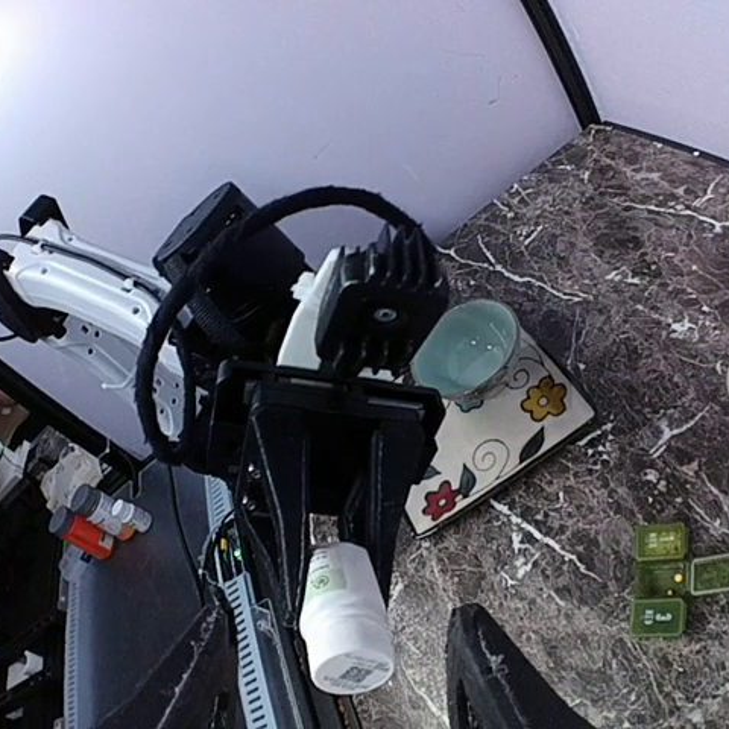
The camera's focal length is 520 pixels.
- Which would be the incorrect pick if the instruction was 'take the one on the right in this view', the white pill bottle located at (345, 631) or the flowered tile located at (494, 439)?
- the white pill bottle
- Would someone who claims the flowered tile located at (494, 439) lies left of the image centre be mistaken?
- yes
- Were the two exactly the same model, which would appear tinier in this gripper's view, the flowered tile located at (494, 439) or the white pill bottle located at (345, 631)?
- the flowered tile
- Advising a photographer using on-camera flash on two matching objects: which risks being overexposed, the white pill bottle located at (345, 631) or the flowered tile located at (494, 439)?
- the white pill bottle
